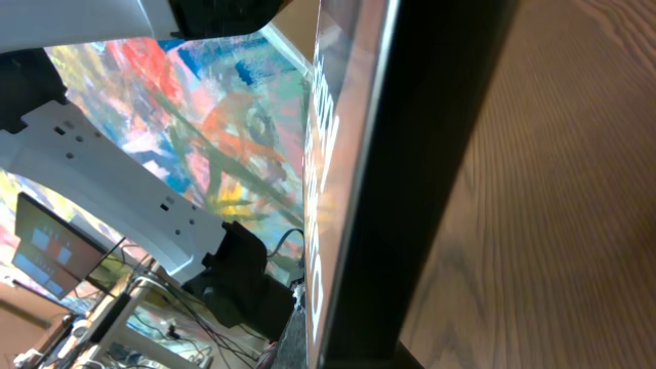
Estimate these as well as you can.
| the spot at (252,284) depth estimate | 36.4 cm |
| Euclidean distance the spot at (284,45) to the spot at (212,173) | 59.3 cm |
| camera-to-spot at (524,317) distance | 25.0 cm |
